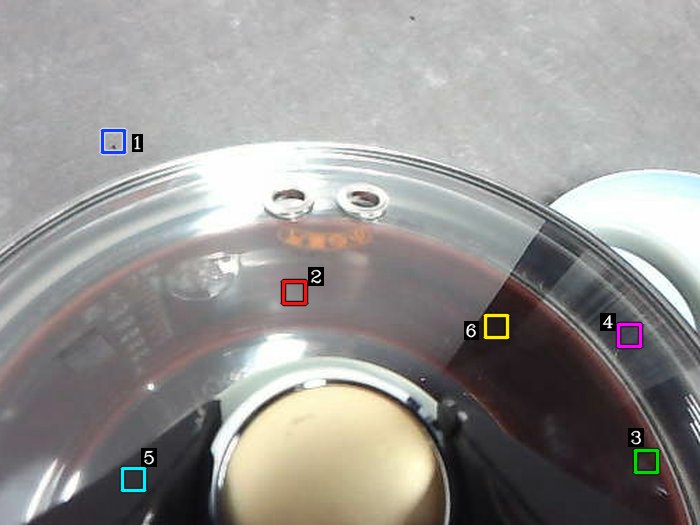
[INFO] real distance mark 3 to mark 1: 330 mm.
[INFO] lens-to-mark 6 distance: 207 mm.
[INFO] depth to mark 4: 194 mm.
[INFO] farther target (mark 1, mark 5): Mark 1.
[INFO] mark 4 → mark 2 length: 105 mm.
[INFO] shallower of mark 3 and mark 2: Mark 3.
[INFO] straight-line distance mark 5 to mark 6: 140 mm.
